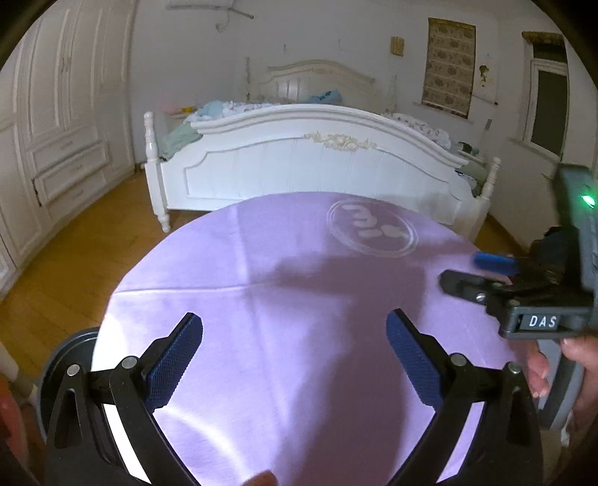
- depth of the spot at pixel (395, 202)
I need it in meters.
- 1.033 meters, roughly.
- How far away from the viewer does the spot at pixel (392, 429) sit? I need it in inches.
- The spot at pixel (392, 429) sits about 4.9 inches away.
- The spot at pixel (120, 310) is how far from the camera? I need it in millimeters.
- That's 178 millimeters.
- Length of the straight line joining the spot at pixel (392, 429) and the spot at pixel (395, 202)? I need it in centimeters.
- I get 106.8 centimeters.
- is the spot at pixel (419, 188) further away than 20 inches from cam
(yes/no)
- yes
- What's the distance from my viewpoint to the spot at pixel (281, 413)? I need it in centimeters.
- About 13.8 centimeters from the camera.
